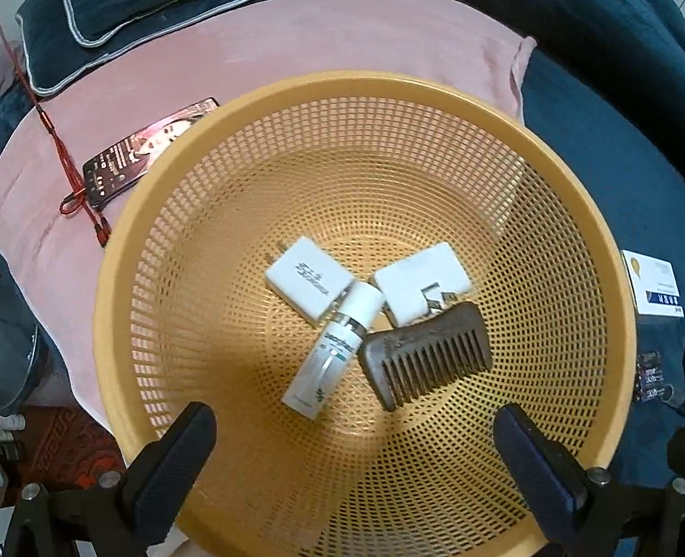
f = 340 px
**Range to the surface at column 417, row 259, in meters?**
0.230

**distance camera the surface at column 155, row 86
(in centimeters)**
31.5

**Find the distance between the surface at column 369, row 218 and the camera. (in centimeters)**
25.6

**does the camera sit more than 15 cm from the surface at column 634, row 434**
Yes

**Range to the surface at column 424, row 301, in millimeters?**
220

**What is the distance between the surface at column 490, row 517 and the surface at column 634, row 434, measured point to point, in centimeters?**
21.2

